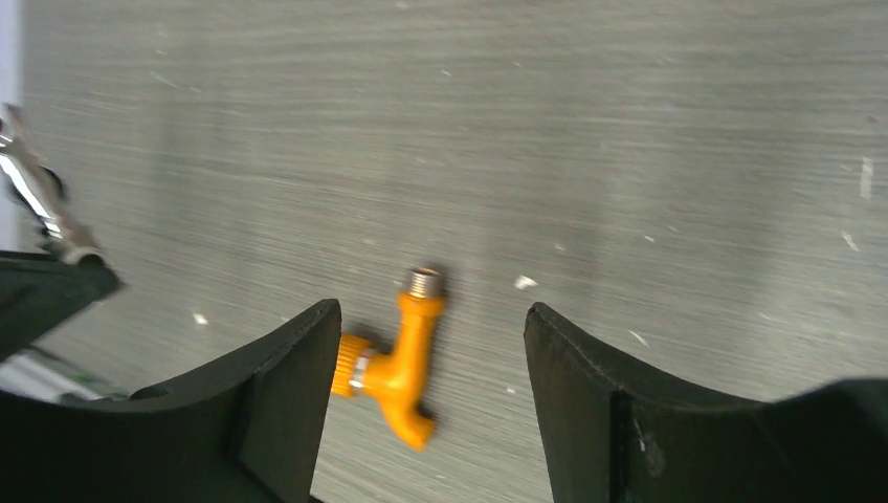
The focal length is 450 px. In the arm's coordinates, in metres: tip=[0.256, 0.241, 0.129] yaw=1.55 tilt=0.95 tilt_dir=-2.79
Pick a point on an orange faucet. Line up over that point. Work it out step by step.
Orange faucet: at (386, 376)
Spot straight below the gripper: (526, 287)
Error right in the image: about -0.078 m
Error up in the image: about -0.054 m
Image right, in the arm's axes = (cos(yaw), sin(yaw)) = (cos(1.55), sin(1.55)) = (0.021, 1.000)
Image up, in the arm's axes = (-sin(yaw), cos(yaw)) = (-1.000, 0.021)
Move = error right * image right + error up * image up = -0.078 * (0.021, 1.000) + (-0.054) * (-1.000, 0.021) = (0.052, -0.079) m
Target = tip + move = (0.256, 0.241) + (0.052, -0.079) = (0.308, 0.162) m
Length of the move = sqrt(0.052^2 + (-0.079)^2) = 0.095 m
Lined up to begin with (within 0.02 m)? 0.095 >= 0.02, so no
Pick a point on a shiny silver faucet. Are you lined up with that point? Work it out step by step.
Shiny silver faucet: at (69, 243)
Spot straight below the gripper: (526, 287)
Error right in the image: about -0.222 m
Error up in the image: about 0.024 m
Image right, in the arm's axes = (cos(yaw), sin(yaw)) = (cos(1.55), sin(1.55)) = (0.021, 1.000)
Image up, in the arm's axes = (-sin(yaw), cos(yaw)) = (-1.000, 0.021)
Move = error right * image right + error up * image up = -0.222 * (0.021, 1.000) + 0.024 * (-1.000, 0.021) = (-0.029, -0.221) m
Target = tip + move = (0.256, 0.241) + (-0.029, -0.221) = (0.227, 0.020) m
Length of the move = sqrt((-0.029)^2 + (-0.221)^2) = 0.223 m
Lined up (within 0.02 m)? 0.223 >= 0.02, so no
